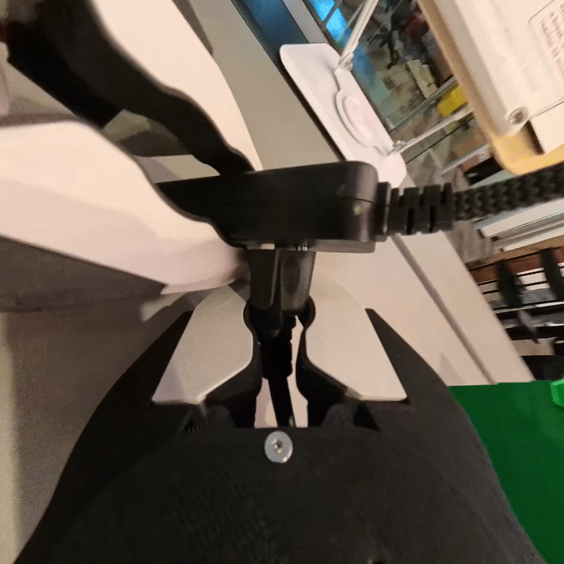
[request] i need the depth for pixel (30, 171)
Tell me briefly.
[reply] Pixel (30, 171) lies at roughly 1.6 inches from the camera.
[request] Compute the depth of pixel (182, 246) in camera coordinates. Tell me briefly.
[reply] The distance between the lens and pixel (182, 246) is 2.8 inches.
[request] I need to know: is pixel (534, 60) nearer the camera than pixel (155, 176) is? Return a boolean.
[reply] false
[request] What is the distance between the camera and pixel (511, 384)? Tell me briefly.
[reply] Along the camera's viewing axis, pixel (511, 384) is 9.4 inches out.
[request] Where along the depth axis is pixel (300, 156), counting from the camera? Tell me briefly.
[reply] The estimated depth of pixel (300, 156) from the camera is 9.6 inches.
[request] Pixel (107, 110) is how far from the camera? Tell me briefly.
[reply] The distance between the lens and pixel (107, 110) is 3.0 inches.
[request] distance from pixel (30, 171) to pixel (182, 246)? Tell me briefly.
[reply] Straight-line distance, pixel (30, 171) to pixel (182, 246): 1.3 inches.
